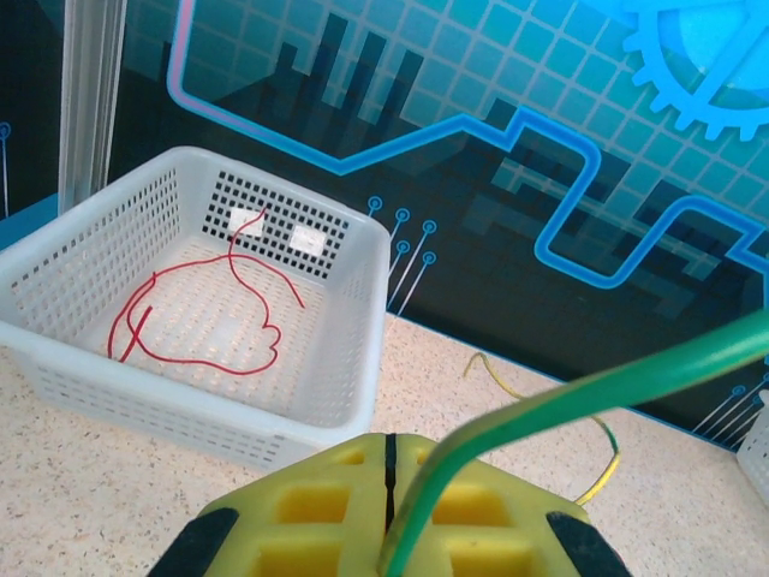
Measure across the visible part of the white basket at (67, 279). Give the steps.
Physical size ≈ 26.3 cm
Edges: (20, 242), (379, 356)
Size in pixels = √((379 - 20)² + (356 - 242)²) = 377 px
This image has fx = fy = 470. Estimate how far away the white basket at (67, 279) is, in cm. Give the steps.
Distance from the camera = focal length · physical size / size in pixels = 470 · 26.3 / 377 = 32.8 cm
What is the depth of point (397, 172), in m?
0.551
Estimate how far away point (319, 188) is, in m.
0.569
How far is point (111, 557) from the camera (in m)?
0.284
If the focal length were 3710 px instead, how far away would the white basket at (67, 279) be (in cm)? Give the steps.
Distance from the camera = focal length · physical size / size in pixels = 3710 · 26.3 / 377 = 258.8 cm
